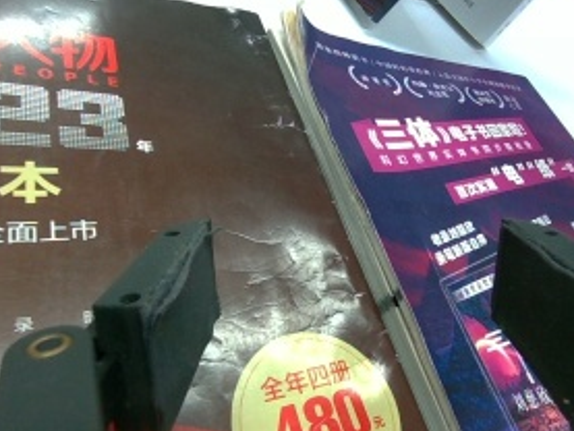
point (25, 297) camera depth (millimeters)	101
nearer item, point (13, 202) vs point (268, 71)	point (13, 202)
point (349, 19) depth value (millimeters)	245
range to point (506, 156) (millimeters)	205
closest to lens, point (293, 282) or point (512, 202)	point (293, 282)
